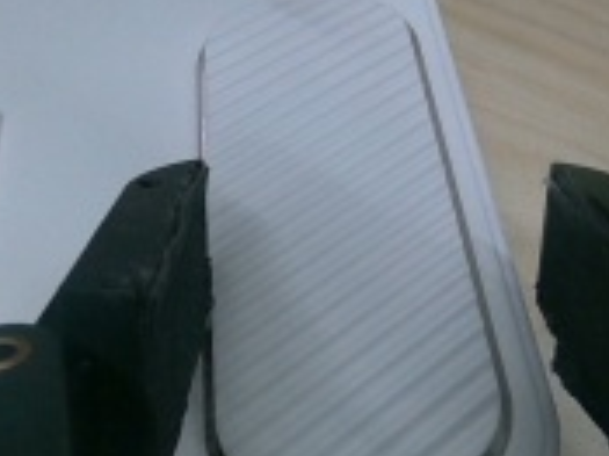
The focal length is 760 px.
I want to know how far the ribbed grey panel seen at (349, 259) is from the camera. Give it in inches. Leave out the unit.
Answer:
4.3
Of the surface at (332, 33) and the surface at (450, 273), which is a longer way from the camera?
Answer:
surface at (332, 33)
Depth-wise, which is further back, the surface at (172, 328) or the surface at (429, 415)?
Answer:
surface at (429, 415)
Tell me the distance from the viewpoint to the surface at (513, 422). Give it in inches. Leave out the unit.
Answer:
3.9
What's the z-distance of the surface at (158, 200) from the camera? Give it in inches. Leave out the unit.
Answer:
3.3
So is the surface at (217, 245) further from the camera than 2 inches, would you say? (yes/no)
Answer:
Yes
